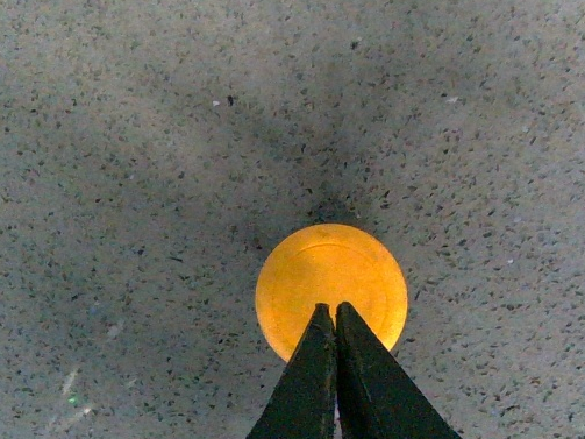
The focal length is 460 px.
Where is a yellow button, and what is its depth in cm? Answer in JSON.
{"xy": [332, 264], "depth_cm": 11.0}
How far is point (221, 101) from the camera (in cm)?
19.2
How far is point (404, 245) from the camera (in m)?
0.179
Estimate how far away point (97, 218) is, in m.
0.194
